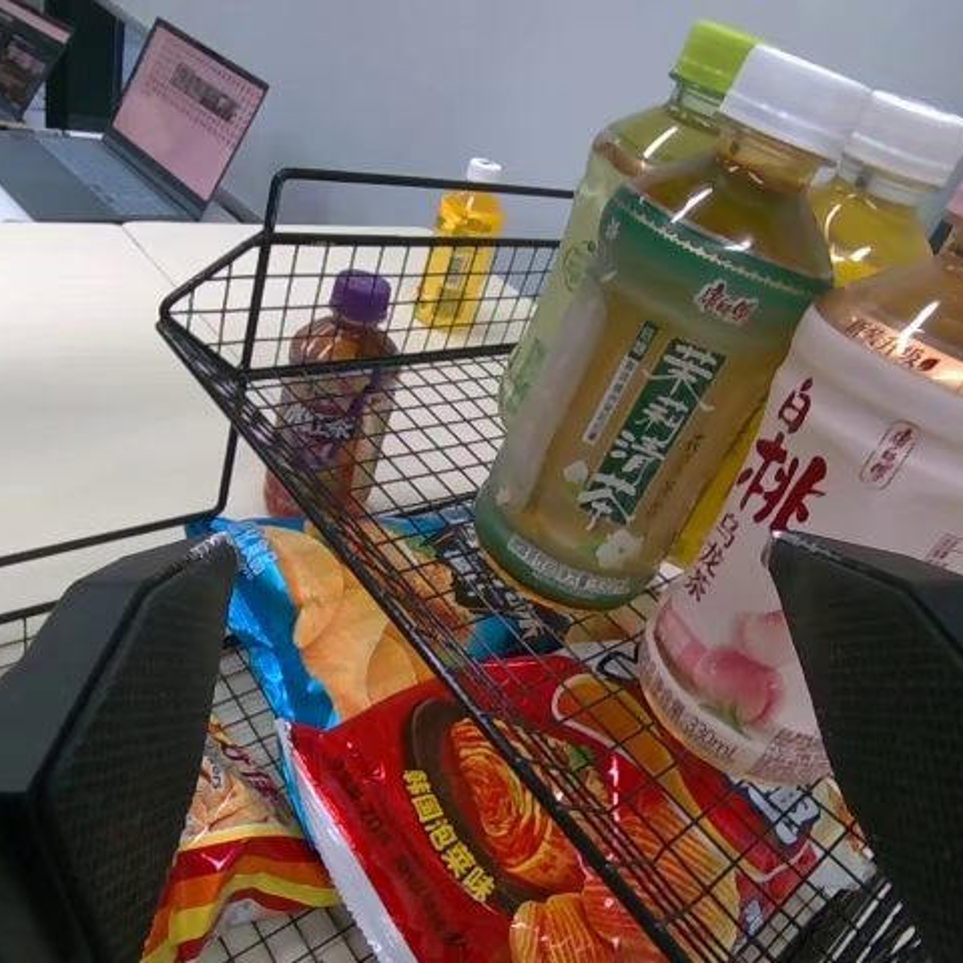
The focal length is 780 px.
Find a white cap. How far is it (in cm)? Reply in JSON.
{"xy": [789, 99], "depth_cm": 17.5}
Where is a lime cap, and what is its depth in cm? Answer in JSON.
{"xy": [717, 49], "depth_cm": 23.9}
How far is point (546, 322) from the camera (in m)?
0.284
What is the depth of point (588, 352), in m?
0.200
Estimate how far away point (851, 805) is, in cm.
8.4
